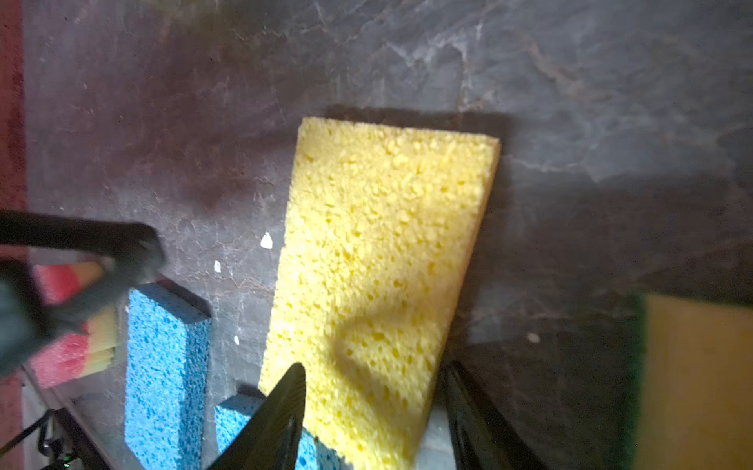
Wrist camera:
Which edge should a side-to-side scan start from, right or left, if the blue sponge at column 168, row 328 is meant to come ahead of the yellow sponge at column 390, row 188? left
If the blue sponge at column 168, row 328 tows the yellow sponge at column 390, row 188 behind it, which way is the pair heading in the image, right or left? left
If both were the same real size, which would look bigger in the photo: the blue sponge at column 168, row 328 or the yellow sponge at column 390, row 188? the yellow sponge
